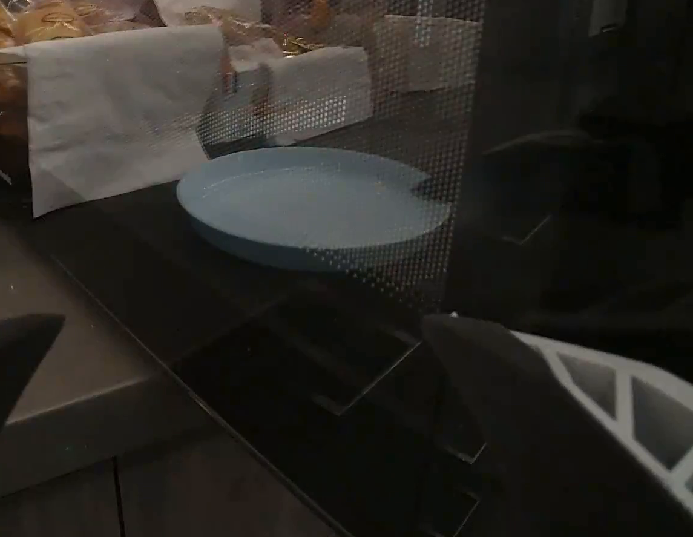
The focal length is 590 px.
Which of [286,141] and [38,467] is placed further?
[38,467]

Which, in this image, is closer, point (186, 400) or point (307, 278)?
point (307, 278)

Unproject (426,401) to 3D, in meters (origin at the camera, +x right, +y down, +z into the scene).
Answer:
(0.020, 0.032, 0.149)

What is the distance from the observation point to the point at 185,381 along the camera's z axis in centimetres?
22.8

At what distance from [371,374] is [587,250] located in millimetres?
66

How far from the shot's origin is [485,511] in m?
0.145

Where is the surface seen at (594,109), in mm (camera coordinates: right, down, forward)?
(45, -27, 106)

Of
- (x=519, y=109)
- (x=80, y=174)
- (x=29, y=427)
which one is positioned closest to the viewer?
(x=519, y=109)

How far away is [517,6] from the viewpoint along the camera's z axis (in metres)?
0.107

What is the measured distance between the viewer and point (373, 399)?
0.161 m

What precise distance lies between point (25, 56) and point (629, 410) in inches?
11.44

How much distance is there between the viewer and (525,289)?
0.128m

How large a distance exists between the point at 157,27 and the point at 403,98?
0.330 ft

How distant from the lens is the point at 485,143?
0.121 metres

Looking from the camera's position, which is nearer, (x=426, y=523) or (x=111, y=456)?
(x=426, y=523)

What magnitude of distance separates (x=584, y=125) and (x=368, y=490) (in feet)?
0.368

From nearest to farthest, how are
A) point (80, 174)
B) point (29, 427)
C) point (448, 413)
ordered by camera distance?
1. point (448, 413)
2. point (29, 427)
3. point (80, 174)

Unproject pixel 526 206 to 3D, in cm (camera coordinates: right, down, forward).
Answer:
(3.6, -1.2, 12.0)

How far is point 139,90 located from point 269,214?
0.078 metres

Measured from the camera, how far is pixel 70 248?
0.936 feet

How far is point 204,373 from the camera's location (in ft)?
0.708

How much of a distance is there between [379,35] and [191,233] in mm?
102

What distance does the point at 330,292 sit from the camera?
0.161 m
